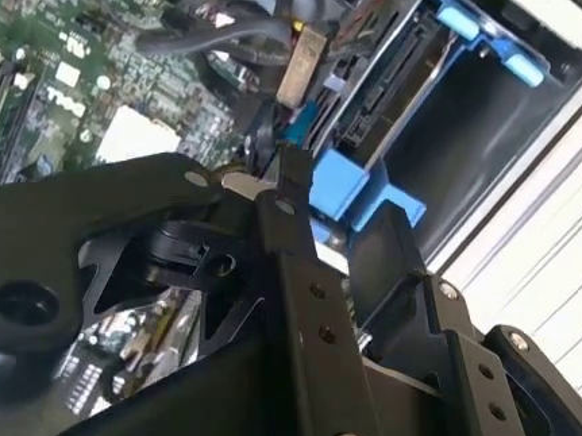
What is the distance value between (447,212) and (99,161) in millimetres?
245

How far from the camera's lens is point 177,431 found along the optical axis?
2.57 inches

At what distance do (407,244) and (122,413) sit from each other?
0.086 meters

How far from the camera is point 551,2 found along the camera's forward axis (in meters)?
0.179

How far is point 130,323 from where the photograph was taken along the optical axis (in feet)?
1.404

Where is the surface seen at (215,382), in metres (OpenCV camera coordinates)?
(-0.010, 0.023, 0.074)

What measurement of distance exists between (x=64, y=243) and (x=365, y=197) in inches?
7.02

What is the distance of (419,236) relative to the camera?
257mm

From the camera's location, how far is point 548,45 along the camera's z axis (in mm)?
200

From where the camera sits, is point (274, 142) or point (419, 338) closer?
point (419, 338)

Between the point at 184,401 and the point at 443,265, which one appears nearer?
the point at 184,401

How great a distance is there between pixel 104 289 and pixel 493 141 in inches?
8.02

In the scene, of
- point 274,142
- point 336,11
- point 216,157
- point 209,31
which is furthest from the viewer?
point 216,157

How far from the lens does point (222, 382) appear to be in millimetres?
75

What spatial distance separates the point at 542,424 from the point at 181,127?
12.04 inches

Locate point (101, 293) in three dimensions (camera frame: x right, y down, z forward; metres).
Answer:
(-0.033, 0.013, 0.094)

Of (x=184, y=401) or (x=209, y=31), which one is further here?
(x=209, y=31)

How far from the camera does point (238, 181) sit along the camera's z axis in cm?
12.0

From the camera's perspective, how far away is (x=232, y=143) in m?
0.364

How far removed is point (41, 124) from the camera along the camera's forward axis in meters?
0.367

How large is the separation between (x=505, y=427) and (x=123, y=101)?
330 mm

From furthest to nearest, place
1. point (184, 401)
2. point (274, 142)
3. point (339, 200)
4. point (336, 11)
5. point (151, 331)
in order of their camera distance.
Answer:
1. point (151, 331)
2. point (336, 11)
3. point (274, 142)
4. point (339, 200)
5. point (184, 401)

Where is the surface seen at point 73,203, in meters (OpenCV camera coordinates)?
(-0.034, -0.002, 0.085)
